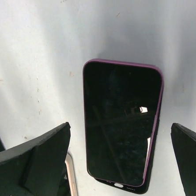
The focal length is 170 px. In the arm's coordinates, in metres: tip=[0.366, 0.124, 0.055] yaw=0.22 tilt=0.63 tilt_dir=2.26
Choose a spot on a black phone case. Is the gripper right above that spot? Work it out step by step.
Black phone case: pixel (125, 188)
Going straight down, the gripper lands at: (127, 118)
Gap right in the image ≈ -0.007 m
Gap up in the image ≈ -0.101 m
Image right, in the arm's axes = (cos(yaw), sin(yaw)) = (cos(0.22), sin(0.22)) = (0.976, 0.218)
Image up, in the arm's axes = (-sin(yaw), cos(yaw)) = (-0.218, 0.976)
Move = gap right * image right + gap up * image up = -0.007 * (0.976, 0.218) + (-0.101) * (-0.218, 0.976) = (0.015, -0.100) m
New position = tip + move = (0.366, 0.124) + (0.015, -0.100) = (0.381, 0.024) m
Length of the move = sqrt(0.015^2 + (-0.100)^2) = 0.101 m
Lined up (within 0.02 m)? 0.101 >= 0.02, so no
